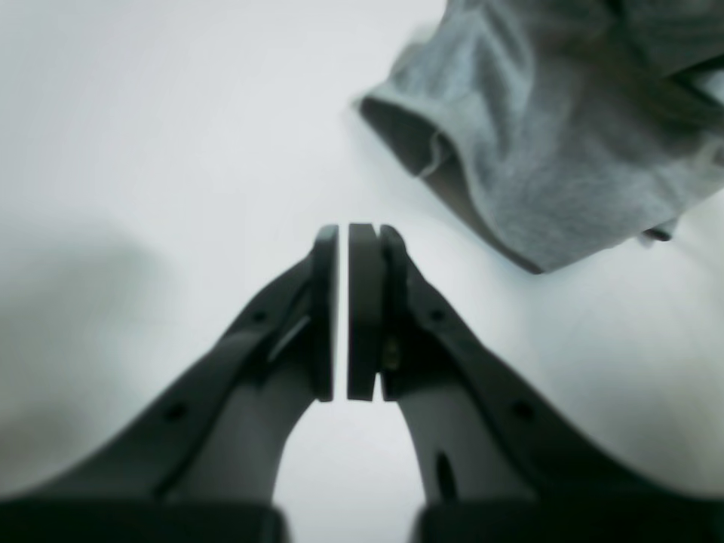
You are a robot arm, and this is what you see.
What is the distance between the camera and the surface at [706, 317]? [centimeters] I'd say 29.0 cm.
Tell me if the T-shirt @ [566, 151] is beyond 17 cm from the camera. yep
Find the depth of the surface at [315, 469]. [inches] Depth: 7.6 in.
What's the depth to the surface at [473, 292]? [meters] Close to 0.241 m.
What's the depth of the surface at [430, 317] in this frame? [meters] Maybe 0.087 m.
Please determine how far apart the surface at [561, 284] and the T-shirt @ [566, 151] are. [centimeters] Around 9.5 cm.
